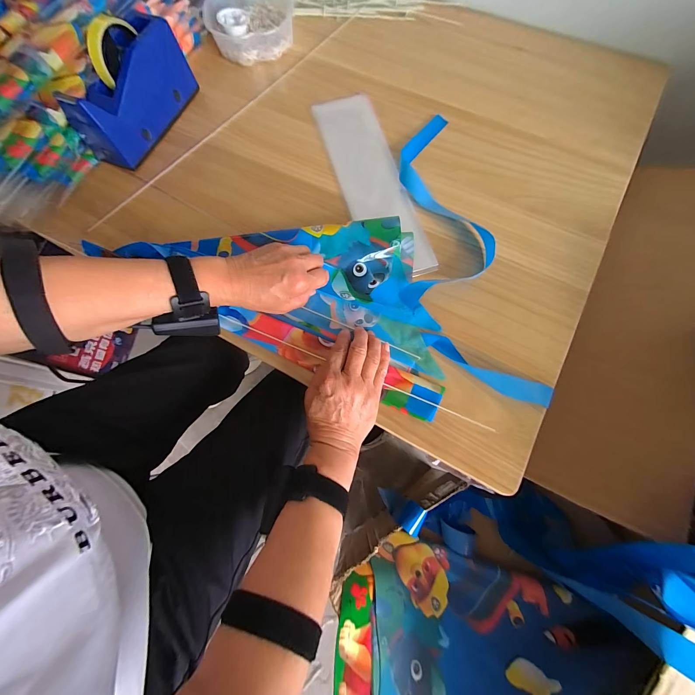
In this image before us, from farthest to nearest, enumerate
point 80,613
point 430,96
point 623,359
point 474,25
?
1. point 474,25
2. point 430,96
3. point 623,359
4. point 80,613

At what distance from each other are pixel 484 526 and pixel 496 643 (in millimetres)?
152

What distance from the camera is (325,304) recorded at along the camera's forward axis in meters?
0.399

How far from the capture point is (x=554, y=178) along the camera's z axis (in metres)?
0.457

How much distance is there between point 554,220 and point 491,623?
621 millimetres

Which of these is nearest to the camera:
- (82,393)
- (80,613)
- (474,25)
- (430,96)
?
(80,613)

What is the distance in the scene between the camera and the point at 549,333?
382 millimetres

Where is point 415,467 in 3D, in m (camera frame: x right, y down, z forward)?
(0.178, 0.314, 0.784)

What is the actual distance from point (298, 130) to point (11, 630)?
2.015ft

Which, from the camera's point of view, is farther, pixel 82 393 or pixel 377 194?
pixel 377 194

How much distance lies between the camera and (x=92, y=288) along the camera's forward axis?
0.258 metres

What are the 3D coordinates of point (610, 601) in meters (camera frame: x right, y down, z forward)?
(0.313, 0.302, 0.356)

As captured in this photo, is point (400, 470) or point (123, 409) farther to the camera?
point (400, 470)

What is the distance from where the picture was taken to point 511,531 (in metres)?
0.509

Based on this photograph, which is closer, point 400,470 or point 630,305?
point 630,305

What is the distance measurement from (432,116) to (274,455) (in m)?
0.584

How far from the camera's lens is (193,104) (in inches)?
20.94

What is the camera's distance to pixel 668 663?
305 millimetres

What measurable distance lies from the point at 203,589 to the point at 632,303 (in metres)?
0.644

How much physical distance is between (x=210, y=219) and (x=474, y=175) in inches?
16.15

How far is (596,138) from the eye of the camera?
18.77 inches

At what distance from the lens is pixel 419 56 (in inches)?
21.89

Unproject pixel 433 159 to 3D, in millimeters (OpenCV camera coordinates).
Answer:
(137, -298, 474)
